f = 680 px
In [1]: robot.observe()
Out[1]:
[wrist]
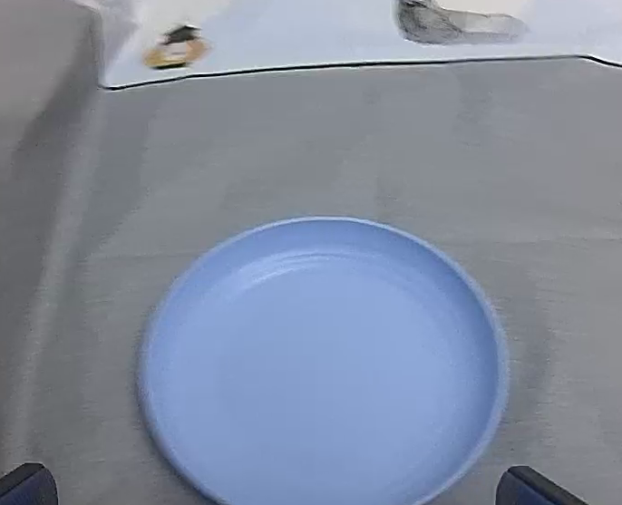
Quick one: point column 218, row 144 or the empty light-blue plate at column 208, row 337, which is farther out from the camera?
point column 218, row 144

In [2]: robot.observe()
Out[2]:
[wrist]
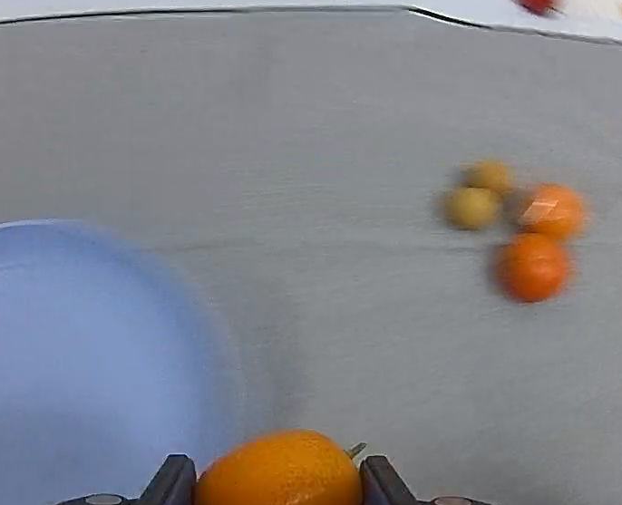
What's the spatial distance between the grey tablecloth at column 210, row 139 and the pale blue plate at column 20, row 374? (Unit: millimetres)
around 175 millimetres

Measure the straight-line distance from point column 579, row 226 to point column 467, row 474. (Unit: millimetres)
around 158 millimetres

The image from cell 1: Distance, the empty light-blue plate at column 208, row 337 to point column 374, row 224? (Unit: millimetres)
around 119 millimetres

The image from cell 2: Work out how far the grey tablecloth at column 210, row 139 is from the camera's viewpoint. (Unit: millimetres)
around 388 millimetres

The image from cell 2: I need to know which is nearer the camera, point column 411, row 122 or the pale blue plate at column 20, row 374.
the pale blue plate at column 20, row 374

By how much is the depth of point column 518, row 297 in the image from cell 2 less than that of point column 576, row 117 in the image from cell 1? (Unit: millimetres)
147 millimetres

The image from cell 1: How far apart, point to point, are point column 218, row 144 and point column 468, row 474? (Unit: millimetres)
around 298 millimetres

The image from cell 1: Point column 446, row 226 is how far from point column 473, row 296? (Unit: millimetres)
around 76 millimetres

